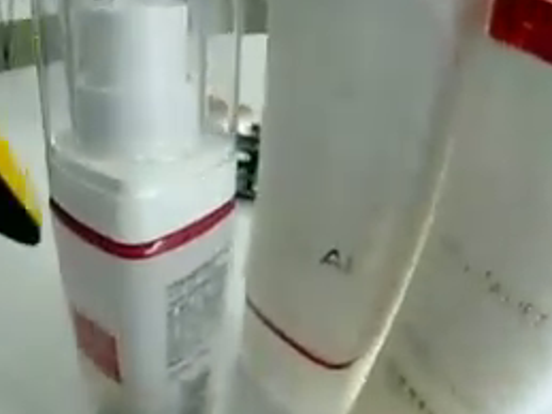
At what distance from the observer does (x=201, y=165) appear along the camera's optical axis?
0.233ft

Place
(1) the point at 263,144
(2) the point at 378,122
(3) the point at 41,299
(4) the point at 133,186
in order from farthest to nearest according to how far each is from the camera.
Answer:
(3) the point at 41,299 > (1) the point at 263,144 > (2) the point at 378,122 > (4) the point at 133,186

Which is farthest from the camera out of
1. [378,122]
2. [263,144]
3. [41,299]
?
[41,299]

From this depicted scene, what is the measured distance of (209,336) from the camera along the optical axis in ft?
0.304

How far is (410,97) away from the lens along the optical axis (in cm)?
7.8

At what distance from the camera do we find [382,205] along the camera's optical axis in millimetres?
89

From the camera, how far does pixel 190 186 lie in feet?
0.227

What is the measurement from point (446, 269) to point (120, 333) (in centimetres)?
6.1

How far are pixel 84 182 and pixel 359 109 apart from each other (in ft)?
0.173

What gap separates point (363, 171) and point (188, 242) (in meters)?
0.038

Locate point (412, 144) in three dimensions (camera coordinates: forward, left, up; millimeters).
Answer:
(81, -26, 11)

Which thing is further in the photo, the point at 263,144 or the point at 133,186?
the point at 263,144

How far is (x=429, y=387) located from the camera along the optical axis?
0.261ft

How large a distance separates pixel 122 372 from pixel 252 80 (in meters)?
0.393

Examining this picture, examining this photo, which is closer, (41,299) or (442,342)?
(442,342)

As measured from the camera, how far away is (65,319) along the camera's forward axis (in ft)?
0.495

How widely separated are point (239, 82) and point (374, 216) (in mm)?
352

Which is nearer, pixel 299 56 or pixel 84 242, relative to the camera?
pixel 84 242

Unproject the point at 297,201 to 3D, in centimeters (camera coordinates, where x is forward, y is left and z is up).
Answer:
(10.5, -0.5, 0.1)

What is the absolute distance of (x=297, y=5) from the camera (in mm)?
89

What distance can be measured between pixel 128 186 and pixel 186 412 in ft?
0.214

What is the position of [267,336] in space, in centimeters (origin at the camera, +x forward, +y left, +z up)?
(12.6, 0.1, -3.7)

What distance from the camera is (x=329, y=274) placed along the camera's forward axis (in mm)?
103
